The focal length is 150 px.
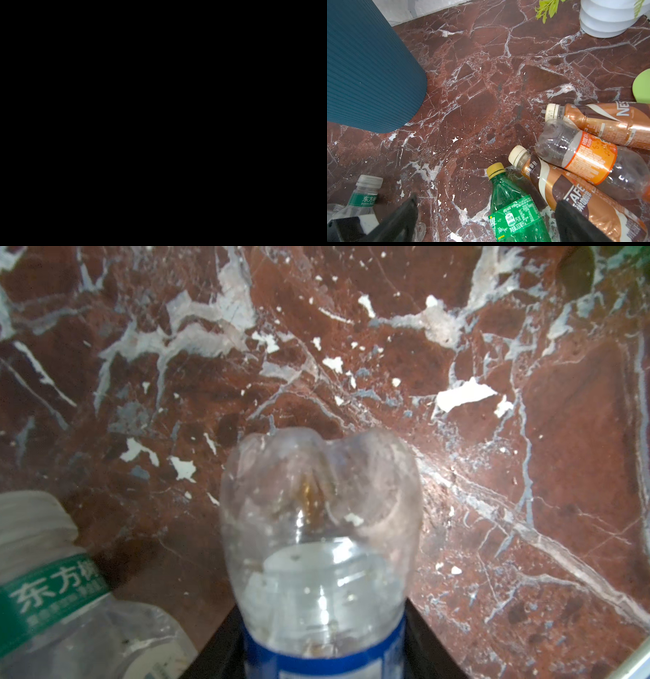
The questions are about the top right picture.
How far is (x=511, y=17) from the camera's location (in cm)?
37.8

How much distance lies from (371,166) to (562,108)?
15.97 inches

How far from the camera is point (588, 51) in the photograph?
302 millimetres

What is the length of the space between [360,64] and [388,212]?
0.252m

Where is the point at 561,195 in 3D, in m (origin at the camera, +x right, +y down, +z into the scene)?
(0.090, 0.087, 0.186)

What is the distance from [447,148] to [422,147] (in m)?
0.060

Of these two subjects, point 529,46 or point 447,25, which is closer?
point 529,46

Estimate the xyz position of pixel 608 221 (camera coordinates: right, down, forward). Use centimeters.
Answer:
(12.9, 10.1, 16.2)

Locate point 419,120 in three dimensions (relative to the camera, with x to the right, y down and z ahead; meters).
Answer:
(-0.158, -0.001, 0.334)

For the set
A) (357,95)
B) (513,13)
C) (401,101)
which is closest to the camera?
(357,95)

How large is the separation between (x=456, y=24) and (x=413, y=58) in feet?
0.542

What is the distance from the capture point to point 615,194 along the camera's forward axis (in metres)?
0.188

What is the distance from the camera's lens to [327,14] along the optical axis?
0.164 m

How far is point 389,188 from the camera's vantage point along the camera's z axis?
295 mm

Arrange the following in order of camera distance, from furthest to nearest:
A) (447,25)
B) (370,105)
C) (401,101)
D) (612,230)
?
1. (447,25)
2. (401,101)
3. (370,105)
4. (612,230)

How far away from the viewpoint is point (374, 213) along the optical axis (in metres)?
0.284

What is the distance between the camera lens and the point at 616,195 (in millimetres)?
188

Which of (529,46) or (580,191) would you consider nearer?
(580,191)

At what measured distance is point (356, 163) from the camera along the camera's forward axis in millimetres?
332

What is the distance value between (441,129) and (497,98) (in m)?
0.136

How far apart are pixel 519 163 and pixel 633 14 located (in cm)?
29.4

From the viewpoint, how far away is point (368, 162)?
1.071ft

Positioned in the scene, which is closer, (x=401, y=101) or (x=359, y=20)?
(x=359, y=20)
